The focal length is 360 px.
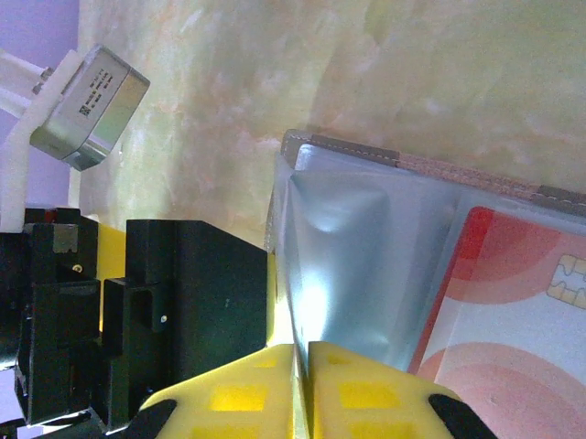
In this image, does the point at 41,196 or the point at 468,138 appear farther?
the point at 41,196

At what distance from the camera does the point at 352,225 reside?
0.132 metres

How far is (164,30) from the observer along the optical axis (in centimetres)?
26.6

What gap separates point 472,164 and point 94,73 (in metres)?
0.140

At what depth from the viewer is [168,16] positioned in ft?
0.852

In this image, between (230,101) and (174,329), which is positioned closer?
(174,329)

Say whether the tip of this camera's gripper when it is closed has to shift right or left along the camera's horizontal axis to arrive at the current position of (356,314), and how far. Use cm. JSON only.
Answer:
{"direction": "right", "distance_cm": 2.1}

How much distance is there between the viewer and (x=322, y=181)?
0.467 feet

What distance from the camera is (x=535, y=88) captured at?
0.322 feet

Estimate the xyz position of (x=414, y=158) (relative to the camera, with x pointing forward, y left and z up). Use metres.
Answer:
(0.124, -0.041, 0.021)

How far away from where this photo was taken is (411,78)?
0.409ft

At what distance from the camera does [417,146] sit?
123mm

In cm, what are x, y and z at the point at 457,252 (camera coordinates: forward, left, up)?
(10.3, -4.7, -1.0)

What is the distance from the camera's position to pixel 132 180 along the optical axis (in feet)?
1.003

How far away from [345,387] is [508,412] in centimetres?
5.6

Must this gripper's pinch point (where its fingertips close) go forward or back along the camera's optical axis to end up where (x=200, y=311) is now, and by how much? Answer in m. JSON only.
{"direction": "forward", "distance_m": 0.022}

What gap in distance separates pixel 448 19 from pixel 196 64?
16.6 centimetres

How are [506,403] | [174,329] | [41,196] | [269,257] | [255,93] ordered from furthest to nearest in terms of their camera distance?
[41,196] → [255,93] → [269,257] → [174,329] → [506,403]

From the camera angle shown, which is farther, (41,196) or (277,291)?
(41,196)

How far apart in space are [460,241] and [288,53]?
0.393ft

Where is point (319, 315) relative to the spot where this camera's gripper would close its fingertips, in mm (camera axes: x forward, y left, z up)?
(50, -8, -2)

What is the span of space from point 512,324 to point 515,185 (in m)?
0.039

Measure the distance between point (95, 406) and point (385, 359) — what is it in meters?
0.094

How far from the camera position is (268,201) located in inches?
7.04

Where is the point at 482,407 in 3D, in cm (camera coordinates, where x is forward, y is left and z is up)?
(9.8, -5.2, -5.2)

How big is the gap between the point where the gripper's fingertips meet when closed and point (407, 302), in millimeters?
43

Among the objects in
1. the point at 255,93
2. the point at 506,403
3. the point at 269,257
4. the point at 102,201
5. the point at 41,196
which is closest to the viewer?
the point at 506,403
